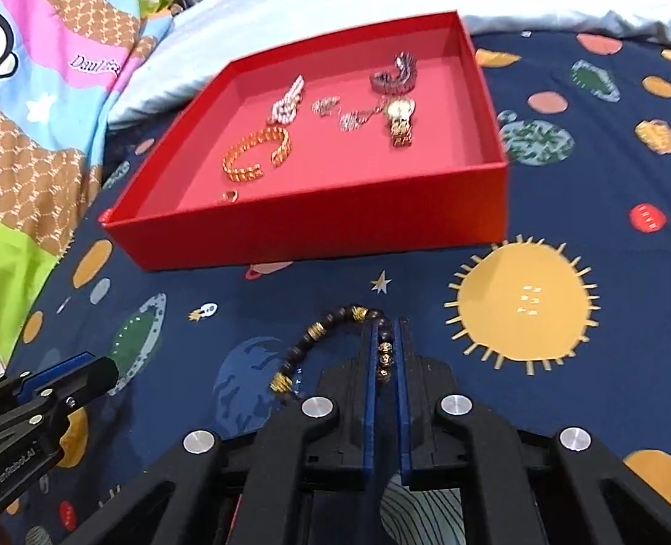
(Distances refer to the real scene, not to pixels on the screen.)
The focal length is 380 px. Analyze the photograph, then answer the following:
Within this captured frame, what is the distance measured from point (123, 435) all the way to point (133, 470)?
2.4 cm

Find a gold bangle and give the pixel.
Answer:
[257, 157]

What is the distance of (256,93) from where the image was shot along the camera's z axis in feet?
1.231

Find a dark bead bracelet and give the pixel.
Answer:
(317, 342)

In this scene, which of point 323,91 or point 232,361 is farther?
point 323,91

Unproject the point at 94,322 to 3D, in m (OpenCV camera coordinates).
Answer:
(-0.186, 0.041, 0.249)

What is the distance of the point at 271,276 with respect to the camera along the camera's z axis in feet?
0.701

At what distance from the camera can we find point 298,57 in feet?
1.106

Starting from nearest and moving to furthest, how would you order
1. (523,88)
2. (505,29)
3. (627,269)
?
(627,269)
(523,88)
(505,29)

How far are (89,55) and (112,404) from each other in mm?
635

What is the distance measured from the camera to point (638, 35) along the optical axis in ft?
0.811

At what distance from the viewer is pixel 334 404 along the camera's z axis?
0.081m

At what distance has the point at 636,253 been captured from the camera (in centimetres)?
14.5

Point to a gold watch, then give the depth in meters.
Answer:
[401,122], 0.247 meters

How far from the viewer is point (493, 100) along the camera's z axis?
0.818 ft

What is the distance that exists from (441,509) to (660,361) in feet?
0.362

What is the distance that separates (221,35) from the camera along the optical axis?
0.481 metres

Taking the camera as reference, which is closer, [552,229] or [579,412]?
[579,412]

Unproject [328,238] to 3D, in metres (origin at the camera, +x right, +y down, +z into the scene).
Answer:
(-0.004, -0.017, 0.192)

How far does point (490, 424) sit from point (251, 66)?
0.393 meters

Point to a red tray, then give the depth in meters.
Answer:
(323,219), 0.180 meters
